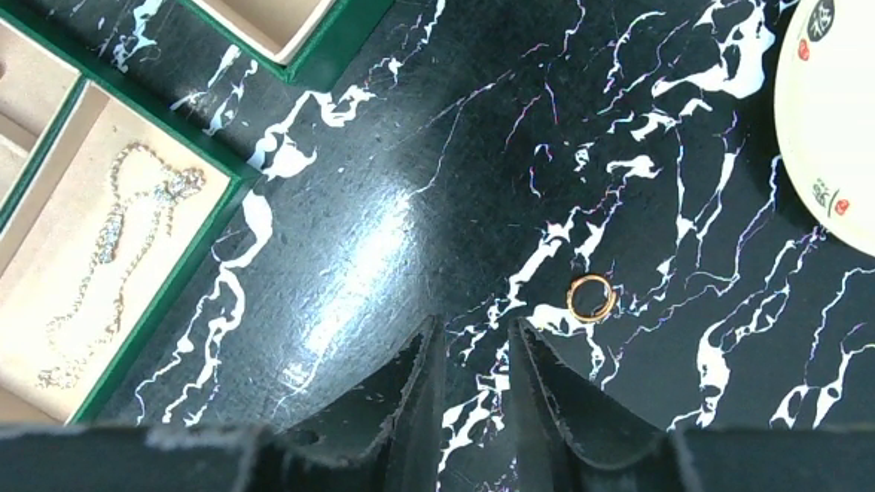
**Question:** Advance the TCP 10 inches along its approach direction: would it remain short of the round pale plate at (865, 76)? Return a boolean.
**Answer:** False

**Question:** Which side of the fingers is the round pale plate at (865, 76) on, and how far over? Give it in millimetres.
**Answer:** 167 right

